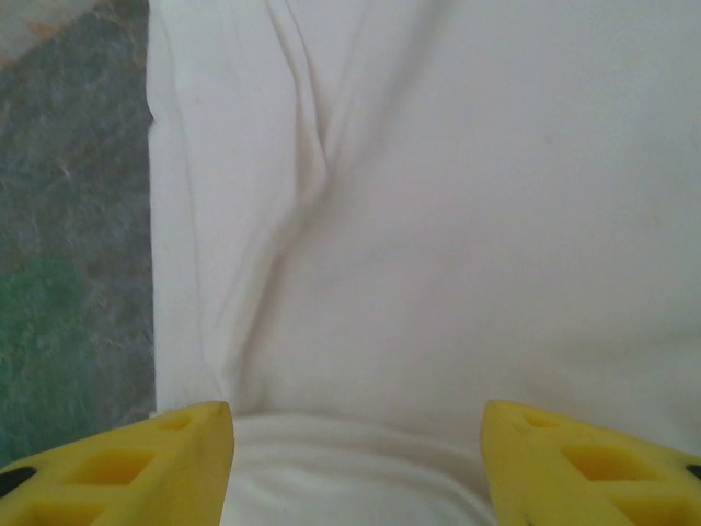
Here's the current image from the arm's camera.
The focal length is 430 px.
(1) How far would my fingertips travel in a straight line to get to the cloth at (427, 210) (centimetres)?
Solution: 7.5 cm.
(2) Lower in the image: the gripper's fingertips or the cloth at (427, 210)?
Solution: The gripper's fingertips.
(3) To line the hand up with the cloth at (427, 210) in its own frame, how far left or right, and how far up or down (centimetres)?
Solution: Right 2.4 cm; up 2.5 cm.
